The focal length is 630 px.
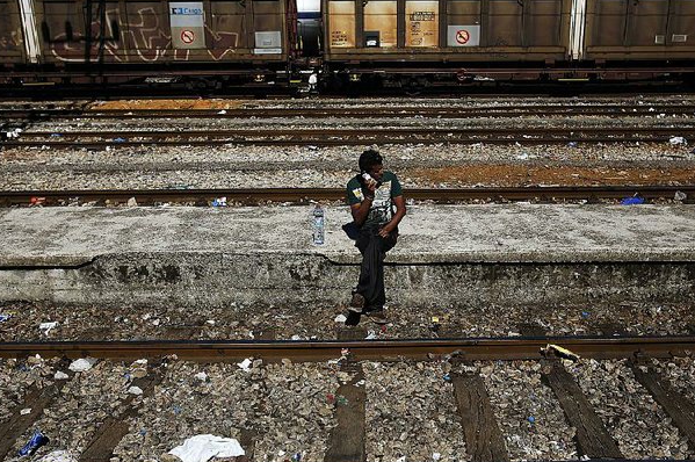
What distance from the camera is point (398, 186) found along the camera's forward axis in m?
5.74

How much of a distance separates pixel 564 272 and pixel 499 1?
14.2 m

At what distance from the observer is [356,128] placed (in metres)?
13.9

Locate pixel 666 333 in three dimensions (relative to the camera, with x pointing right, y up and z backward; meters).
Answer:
(2.90, -0.93, -5.58)

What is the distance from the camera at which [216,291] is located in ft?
21.6

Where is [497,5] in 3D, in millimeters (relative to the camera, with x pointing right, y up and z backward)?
(4404, 6625, -18432)

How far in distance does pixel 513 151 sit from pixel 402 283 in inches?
245

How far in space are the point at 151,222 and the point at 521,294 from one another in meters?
4.38

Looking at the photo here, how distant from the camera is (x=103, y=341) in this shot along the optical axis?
542 cm

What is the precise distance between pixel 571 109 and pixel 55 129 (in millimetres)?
12343

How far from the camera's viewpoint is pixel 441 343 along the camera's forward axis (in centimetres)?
526

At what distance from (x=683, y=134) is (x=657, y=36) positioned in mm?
7167

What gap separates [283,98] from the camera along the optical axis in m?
19.0

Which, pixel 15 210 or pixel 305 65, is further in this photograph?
pixel 305 65

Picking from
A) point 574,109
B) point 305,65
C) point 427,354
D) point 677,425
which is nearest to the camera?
point 677,425

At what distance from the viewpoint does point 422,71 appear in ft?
62.2

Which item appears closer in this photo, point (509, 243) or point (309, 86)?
point (509, 243)

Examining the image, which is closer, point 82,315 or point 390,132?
point 82,315

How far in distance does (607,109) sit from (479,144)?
553 centimetres

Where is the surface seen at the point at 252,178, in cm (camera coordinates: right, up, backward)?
(-153, 85, -1032)

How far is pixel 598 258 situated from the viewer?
627cm

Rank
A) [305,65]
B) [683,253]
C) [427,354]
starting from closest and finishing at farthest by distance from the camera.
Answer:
[427,354] < [683,253] < [305,65]

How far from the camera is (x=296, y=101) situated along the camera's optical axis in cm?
1818
